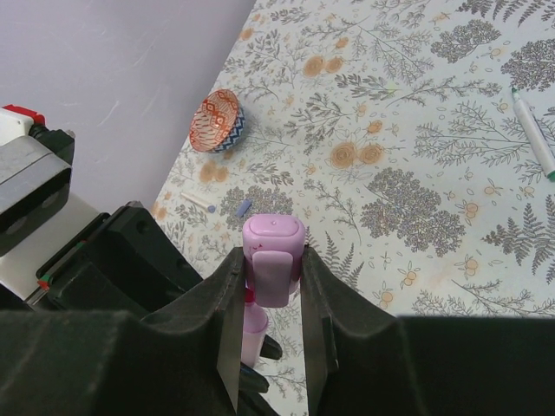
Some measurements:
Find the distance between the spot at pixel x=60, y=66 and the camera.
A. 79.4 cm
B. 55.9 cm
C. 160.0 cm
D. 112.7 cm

B.

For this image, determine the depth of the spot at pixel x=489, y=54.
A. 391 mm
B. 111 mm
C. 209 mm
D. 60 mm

A.

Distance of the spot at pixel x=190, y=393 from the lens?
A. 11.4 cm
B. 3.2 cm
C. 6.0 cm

C.

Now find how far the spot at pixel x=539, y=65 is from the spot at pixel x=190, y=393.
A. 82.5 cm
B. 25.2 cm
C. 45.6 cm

C.

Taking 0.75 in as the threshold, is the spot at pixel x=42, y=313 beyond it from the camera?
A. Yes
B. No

A.

